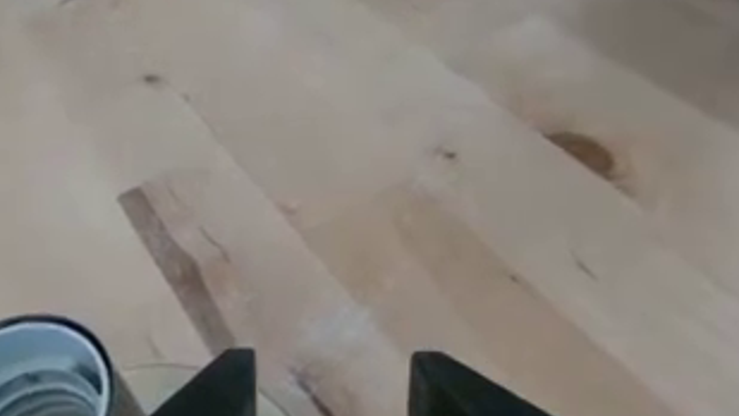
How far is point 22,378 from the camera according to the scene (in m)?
0.137

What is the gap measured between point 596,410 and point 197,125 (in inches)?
6.95

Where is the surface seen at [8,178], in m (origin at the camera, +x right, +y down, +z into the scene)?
(-0.141, -0.012, 0.287)

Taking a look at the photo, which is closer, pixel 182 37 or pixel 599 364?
pixel 599 364

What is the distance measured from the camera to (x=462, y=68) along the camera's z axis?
30.1cm

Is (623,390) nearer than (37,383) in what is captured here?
No

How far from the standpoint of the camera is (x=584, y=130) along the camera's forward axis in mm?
270

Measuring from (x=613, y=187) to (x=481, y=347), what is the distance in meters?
0.072

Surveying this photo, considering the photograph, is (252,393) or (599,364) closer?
(252,393)

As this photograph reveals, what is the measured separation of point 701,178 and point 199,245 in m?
0.157

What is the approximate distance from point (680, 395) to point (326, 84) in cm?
16.8

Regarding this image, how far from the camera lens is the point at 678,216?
240 mm

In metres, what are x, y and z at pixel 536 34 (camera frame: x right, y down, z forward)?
(0.062, -0.066, 0.309)

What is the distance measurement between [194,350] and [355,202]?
7.3 cm

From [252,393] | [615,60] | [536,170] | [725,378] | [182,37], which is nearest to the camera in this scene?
[252,393]

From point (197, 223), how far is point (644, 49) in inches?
6.76

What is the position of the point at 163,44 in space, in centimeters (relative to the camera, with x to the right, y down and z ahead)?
(-9.2, -7.3, 33.9)

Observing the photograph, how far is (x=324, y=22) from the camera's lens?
0.333 meters

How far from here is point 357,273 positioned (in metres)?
0.236

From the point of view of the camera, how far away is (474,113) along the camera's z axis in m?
0.282

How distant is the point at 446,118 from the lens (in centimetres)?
28.2

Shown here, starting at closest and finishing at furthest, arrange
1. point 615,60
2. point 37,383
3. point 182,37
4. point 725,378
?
point 37,383
point 725,378
point 615,60
point 182,37

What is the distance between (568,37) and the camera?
0.307 m
